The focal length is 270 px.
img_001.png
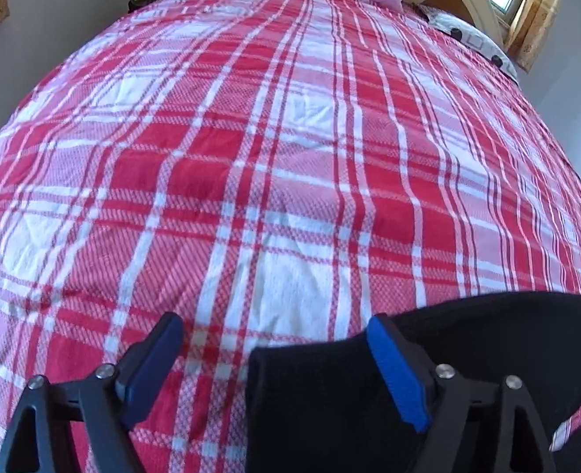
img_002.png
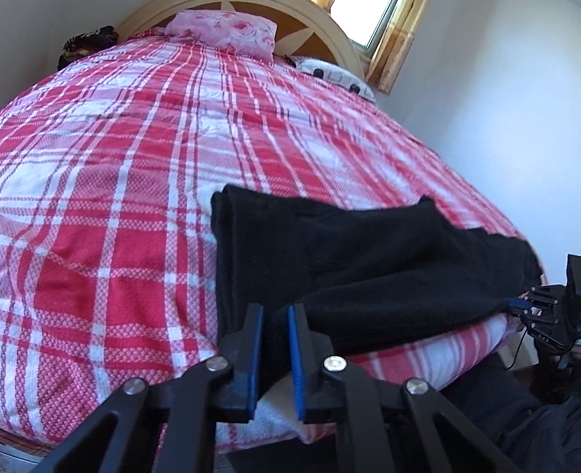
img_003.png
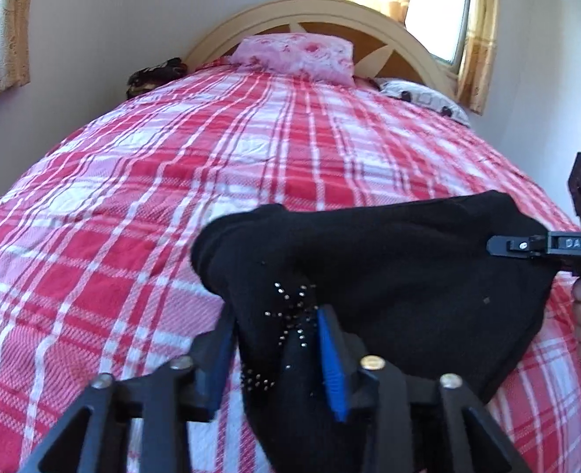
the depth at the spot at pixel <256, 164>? 29.6 centimetres.
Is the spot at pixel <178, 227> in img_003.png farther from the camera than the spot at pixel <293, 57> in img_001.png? Nope.
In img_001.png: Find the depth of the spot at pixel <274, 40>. 27.0 centimetres.
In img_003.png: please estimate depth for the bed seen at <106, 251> 15.7 centimetres.
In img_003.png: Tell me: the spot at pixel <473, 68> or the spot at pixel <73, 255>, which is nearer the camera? The spot at pixel <73, 255>.
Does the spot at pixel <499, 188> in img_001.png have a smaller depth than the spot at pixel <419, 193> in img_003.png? Yep.
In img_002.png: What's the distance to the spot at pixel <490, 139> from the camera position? 158.6 centimetres.
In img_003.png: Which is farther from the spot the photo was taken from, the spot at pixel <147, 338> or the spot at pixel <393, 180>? The spot at pixel <393, 180>.
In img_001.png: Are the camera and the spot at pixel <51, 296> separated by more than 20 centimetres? Nope.
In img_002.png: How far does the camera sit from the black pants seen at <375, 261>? 19.4 centimetres.
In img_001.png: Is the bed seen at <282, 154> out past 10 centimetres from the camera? Yep.
